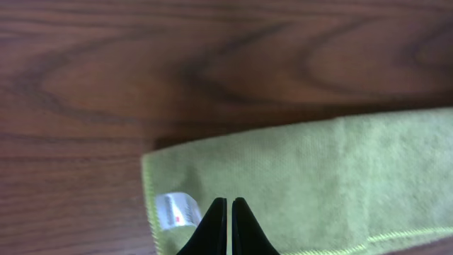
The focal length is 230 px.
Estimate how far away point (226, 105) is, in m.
0.181
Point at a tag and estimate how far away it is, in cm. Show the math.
Pixel: (178, 210)
Endpoints: (157, 212), (198, 208)
Span in the image = √((198 − 157)² + (212 − 208)²) = 41 px
Actual span ≈ 2.8 cm
Distance from the camera = focal length × actual span ÷ span in the image = 230 × 2.8 ÷ 41 = 15.7 cm
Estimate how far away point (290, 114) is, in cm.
18.8
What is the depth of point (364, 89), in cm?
20.2
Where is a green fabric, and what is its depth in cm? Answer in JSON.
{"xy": [342, 180], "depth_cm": 18.2}
